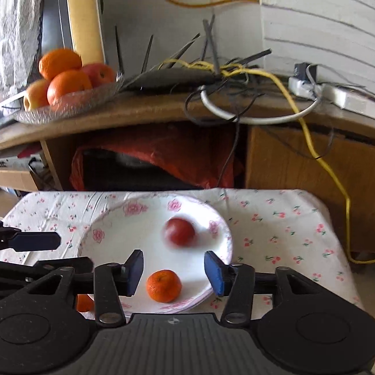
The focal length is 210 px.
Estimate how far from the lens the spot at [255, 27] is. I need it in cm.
45.6 cm.
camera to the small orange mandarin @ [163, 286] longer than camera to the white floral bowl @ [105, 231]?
No.
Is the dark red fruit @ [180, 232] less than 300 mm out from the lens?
Yes.
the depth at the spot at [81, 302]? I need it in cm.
17.7 cm.
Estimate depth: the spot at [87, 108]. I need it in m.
0.325 m.
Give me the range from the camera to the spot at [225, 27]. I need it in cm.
47.9 cm.
